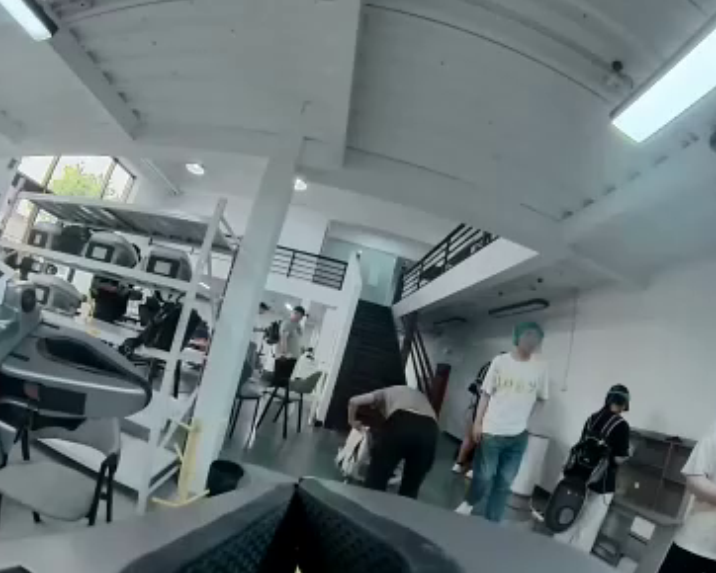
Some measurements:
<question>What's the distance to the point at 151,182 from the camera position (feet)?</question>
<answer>20.8 feet</answer>
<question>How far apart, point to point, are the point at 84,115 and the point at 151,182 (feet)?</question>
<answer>17.2 feet</answer>
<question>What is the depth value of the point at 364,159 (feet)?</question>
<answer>7.6 feet</answer>
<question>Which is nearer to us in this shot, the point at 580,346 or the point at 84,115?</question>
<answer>the point at 84,115</answer>
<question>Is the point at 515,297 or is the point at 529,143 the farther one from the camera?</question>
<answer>the point at 515,297</answer>
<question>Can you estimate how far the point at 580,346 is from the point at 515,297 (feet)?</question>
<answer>4.3 feet</answer>
